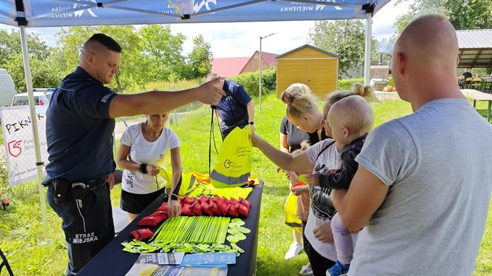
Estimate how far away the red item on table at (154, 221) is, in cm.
205.9
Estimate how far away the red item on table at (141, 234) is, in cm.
187.2
